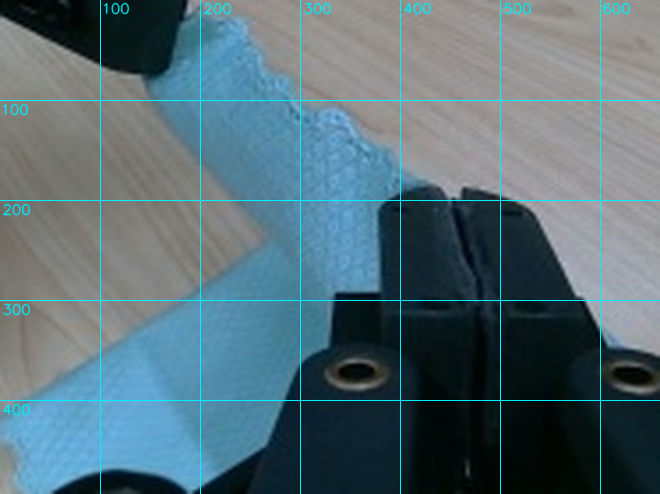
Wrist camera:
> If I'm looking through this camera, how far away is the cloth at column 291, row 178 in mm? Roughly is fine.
Around 154 millimeters
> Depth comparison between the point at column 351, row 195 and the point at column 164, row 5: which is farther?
The point at column 164, row 5
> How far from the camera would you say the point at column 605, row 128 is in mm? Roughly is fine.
Around 247 millimeters
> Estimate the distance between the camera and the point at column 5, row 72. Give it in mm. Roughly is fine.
Around 352 millimeters
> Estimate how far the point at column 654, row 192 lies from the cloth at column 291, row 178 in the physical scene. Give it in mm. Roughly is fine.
Around 127 millimeters
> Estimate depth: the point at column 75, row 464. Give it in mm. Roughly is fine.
Around 203 millimeters
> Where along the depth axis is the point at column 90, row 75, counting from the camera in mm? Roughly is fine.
Around 336 millimeters
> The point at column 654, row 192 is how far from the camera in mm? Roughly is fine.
Around 224 millimeters
